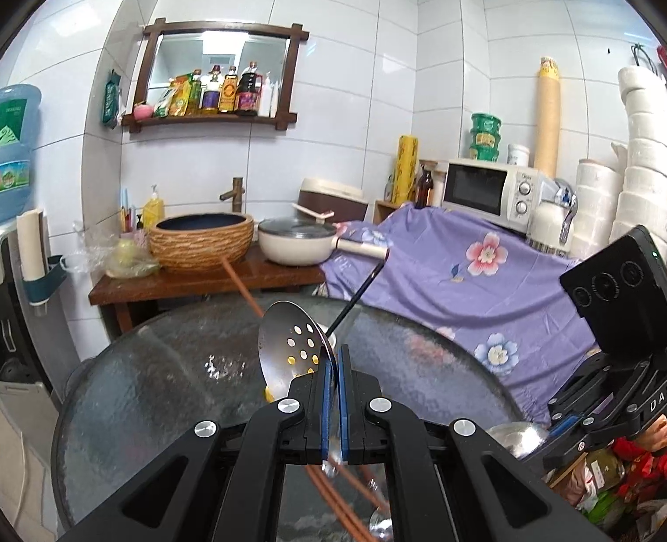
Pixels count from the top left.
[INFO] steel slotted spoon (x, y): 288,352
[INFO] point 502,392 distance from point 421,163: 114.8cm
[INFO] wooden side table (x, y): 205,282
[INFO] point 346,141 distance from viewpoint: 124.2cm
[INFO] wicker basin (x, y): 200,242
